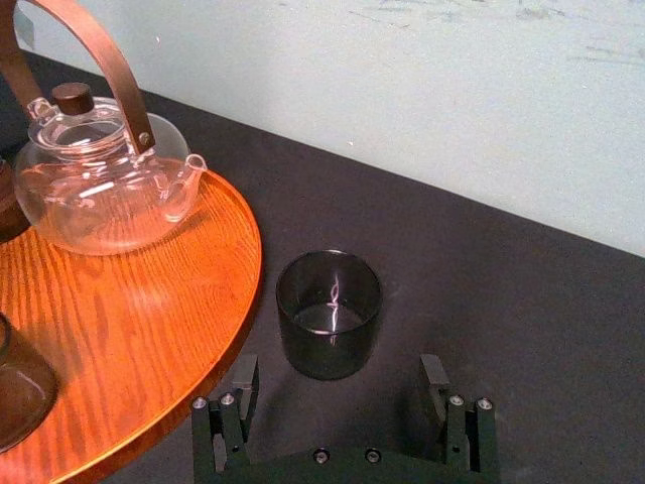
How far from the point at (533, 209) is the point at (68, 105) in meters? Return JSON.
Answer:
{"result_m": 0.407}
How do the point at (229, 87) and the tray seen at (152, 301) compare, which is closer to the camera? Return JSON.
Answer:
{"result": "tray seen at (152, 301)"}
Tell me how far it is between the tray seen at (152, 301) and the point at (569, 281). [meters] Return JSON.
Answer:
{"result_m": 0.336}
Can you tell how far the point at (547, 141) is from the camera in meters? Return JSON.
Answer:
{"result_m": 0.337}
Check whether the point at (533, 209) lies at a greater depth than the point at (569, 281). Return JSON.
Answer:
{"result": true}
